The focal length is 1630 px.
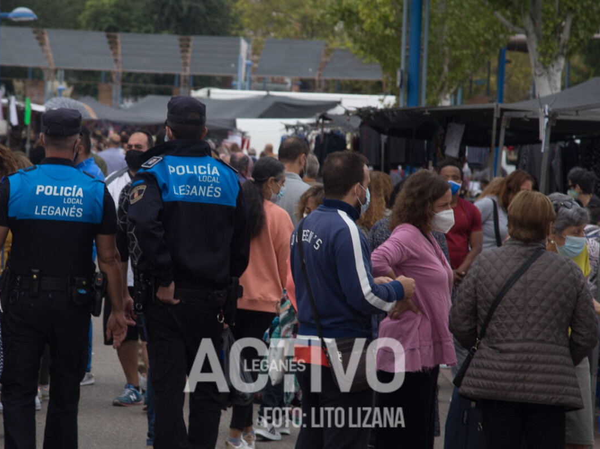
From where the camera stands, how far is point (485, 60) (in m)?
56.0

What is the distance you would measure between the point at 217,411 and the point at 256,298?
2249mm

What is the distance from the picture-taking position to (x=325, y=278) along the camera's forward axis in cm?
813

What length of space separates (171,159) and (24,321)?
121 centimetres

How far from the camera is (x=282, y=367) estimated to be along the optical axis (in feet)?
30.3

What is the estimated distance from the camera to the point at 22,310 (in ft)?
29.5

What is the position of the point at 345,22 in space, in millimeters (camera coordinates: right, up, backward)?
(1347, 5979, -48161)

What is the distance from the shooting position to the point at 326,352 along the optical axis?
8016 mm

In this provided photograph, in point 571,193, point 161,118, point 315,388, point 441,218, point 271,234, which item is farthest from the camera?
point 161,118

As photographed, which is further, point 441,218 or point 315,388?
point 441,218

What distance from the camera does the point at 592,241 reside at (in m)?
13.7

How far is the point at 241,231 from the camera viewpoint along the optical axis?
9.60 m

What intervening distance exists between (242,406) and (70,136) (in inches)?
115

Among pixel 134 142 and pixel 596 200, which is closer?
pixel 134 142

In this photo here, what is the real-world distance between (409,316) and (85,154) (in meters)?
5.49

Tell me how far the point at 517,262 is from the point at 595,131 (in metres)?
14.5

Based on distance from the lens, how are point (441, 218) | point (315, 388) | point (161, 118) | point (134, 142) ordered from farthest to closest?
point (161, 118) → point (134, 142) → point (441, 218) → point (315, 388)

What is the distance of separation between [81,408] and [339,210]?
245 inches

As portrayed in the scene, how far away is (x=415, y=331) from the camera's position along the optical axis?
9.17m

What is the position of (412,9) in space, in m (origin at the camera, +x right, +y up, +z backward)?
(1.92, 3.67, -27.74)

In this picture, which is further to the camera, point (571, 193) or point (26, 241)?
point (571, 193)

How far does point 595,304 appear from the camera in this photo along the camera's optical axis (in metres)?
10.8

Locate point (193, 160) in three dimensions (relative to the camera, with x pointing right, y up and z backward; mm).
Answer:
(-600, 358, -9139)
